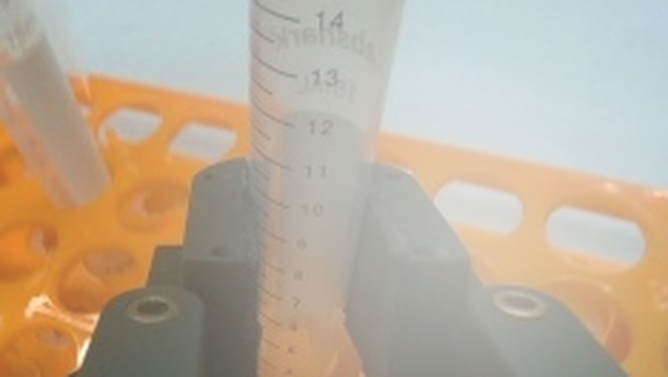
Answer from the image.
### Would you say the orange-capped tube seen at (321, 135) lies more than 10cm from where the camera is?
no

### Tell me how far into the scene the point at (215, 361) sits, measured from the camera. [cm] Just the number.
7.9

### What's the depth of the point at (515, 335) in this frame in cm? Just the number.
7.3

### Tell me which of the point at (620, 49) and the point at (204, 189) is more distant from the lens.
point at (620, 49)

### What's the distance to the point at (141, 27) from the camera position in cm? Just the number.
27.9

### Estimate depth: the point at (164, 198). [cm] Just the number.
14.4

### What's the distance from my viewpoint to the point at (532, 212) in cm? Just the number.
13.3

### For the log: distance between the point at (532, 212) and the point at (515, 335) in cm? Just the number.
6.4

